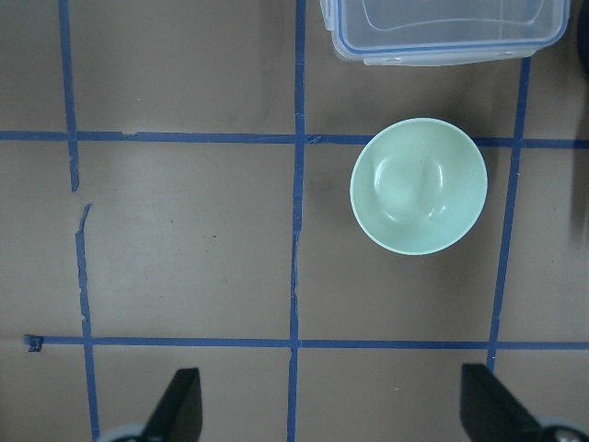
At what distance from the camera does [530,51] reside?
378 mm

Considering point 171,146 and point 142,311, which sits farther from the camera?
point 142,311

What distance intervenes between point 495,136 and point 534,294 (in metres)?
0.191

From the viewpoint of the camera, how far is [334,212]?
0.480 meters

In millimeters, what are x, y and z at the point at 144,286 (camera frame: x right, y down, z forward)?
(-175, 76, 495)

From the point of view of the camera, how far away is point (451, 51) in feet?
1.227

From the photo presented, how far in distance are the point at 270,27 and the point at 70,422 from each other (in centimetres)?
52.4

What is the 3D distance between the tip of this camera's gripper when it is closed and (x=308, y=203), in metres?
0.326

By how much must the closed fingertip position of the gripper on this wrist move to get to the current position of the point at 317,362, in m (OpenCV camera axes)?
(0.013, 0.112, 0.355)

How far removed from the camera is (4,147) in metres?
0.462

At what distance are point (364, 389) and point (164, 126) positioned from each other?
0.387m

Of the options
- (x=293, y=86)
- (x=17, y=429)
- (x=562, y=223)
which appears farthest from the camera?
(x=17, y=429)

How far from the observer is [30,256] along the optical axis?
48.7cm

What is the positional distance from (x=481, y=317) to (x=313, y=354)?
0.204m

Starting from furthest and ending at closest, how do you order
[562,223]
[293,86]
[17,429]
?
[17,429]
[562,223]
[293,86]

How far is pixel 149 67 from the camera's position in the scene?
447 mm

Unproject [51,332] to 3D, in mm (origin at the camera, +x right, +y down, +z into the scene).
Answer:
(-290, 133, 506)

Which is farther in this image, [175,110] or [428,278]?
[428,278]

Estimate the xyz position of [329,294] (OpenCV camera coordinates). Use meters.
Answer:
(0.038, 0.085, 0.498)

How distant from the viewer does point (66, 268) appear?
0.490 meters

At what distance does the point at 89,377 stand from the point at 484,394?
1.692ft

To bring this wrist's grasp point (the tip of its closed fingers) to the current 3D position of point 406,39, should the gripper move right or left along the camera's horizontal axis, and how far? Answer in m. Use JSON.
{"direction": "right", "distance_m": 0.083}

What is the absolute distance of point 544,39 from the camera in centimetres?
37.0

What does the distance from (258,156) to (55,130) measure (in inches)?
8.62

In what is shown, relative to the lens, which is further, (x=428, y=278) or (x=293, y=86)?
(x=428, y=278)

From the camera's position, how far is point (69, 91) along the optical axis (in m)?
0.451

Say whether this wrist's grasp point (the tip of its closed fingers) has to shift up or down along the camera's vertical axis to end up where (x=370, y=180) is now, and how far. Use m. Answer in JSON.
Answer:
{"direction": "up", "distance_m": 0.101}
